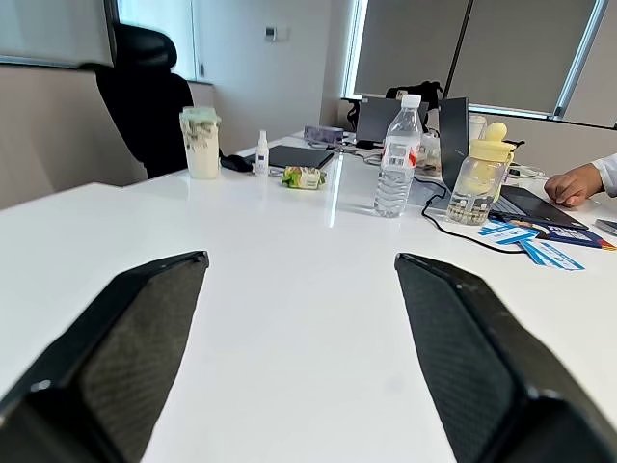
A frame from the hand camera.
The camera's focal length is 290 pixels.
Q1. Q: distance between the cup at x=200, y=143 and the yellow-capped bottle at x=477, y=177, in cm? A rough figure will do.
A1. They're about 57 cm apart.

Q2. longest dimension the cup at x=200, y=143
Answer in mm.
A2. Somewhere around 155 mm.

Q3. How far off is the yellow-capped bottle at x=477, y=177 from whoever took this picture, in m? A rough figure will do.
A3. Roughly 0.56 m.

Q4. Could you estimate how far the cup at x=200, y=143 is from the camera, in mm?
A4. The depth is 639 mm.

